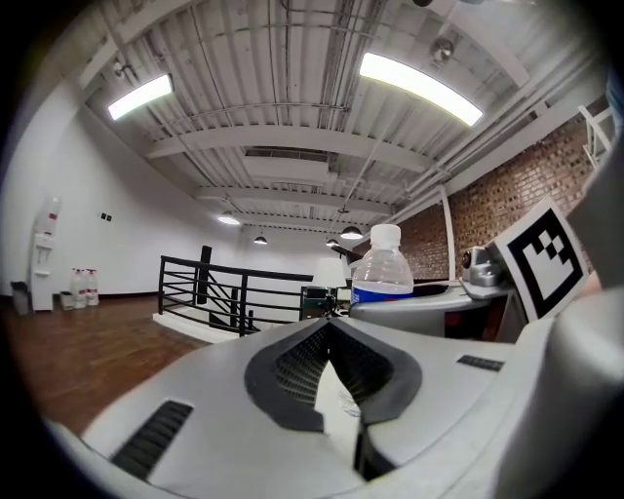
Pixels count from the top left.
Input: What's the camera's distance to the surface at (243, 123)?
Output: Close to 156 centimeters.
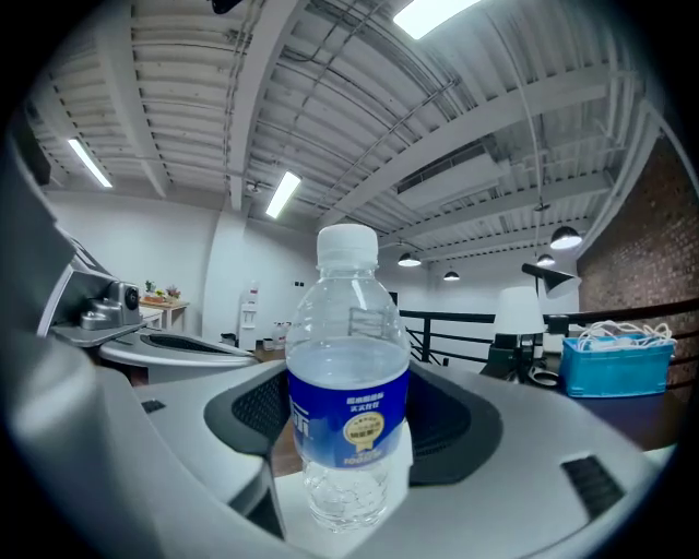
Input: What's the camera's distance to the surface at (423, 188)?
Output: Close to 194 centimeters.
